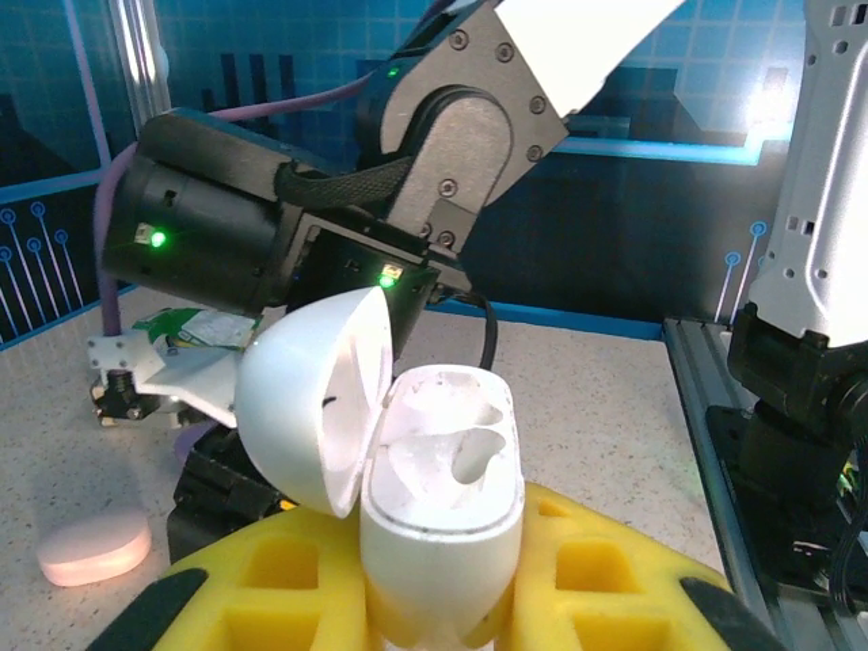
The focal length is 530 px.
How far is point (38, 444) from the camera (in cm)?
42.9
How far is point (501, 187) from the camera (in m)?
0.198
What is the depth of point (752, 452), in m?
0.385
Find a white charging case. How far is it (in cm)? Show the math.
Location: (423, 444)
Edges: (283, 318), (513, 570)
Size in the image = sqrt((513 - 283)**2 + (570 - 318)**2) = 341 px
Physical size ~ 4.2 cm
Depth = focal length * physical size / size in the image = 530 * 4.2 / 341 = 6.5 cm
